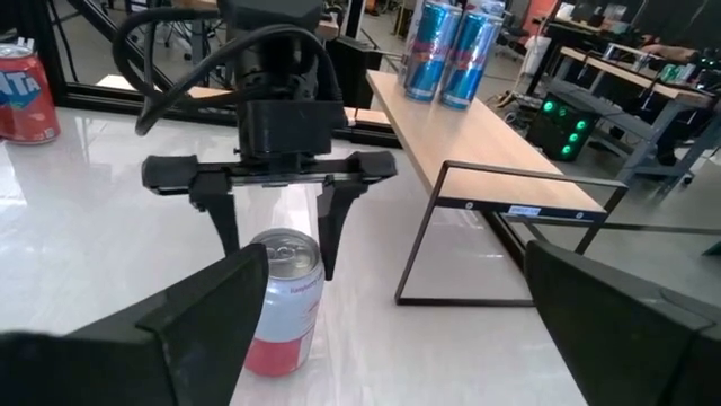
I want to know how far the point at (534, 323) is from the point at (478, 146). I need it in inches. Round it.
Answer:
9 in.
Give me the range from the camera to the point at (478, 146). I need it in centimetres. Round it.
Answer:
46 cm.
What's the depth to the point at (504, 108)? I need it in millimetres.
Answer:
3925 mm.
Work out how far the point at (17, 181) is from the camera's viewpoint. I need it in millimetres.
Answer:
448 mm.
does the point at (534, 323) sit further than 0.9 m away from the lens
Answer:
Nope.
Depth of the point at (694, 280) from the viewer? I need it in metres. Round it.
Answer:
2.26 m.
